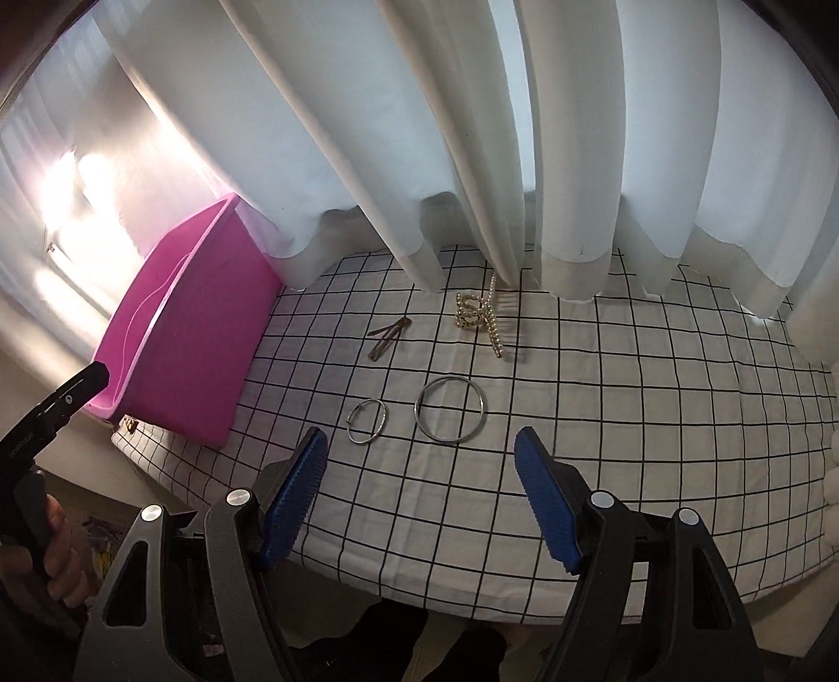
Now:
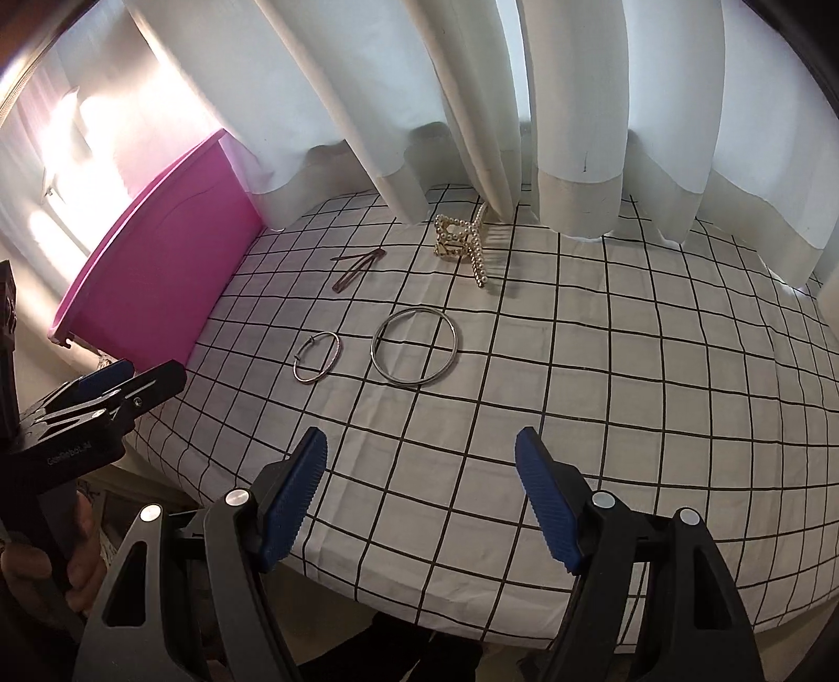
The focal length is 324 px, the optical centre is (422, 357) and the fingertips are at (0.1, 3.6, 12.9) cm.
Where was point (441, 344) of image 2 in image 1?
[471, 407]
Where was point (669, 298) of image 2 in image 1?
[650, 350]
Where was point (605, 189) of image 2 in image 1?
[598, 263]
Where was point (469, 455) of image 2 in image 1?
[501, 492]
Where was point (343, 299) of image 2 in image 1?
[381, 368]
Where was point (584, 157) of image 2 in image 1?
[582, 242]
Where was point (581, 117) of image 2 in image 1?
[582, 212]
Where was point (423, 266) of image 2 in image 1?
[447, 335]
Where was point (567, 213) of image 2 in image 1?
[566, 285]
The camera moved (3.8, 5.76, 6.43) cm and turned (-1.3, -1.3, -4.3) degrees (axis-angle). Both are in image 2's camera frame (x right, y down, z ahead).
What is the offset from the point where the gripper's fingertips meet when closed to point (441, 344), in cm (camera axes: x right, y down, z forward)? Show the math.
Same point in image 1: (471, 407)
Lens distortion: small
Corrected for the turn = (471, 407) rotated by (1.3, 1.3, 4.3) degrees = (475, 403)
Parallax in y = 403 - 344 = 59 px
Pixels from centre = 403 - 357 = 46 px
Depth = (focal length × move down - pixels from centre × move ahead) / parallax = (324 × 5.76 - 46 × 6.43) / 59 = (1866.24 - 295.78) / 59 = 1570.46 / 59 = 26.6 cm
Right of the camera = (x - centre x) × depth / focal length = (441 - 422) × 26.6 / 324 = 1.6 cm
Down from the camera = (y - centre y) × depth / focal length = (344 - 357) × 26.6 / 324 = -1.1 cm
Offset = (right, down, depth) - fingertips = (1.6, -1.1, 26.6) - (0.1, 3.6, 12.9) = (1.5, -4.7, 13.7) cm
Would the fingertips close on that exact spot? no
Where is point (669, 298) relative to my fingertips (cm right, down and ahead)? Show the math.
Same point in image 1: (650, 350)
Lens distortion: too large to triangulate
Depth by eye ≈ 22.2 cm
Right of the camera ≈ 22.0 cm
Down from the camera ≈ -5.3 cm
Offset = (right, down, depth) - fingertips = (22.0, -5.3, 22.2) - (0.1, 3.6, 12.9) = (21.9, -8.9, 9.3) cm
Would the fingertips close on that exact spot? no
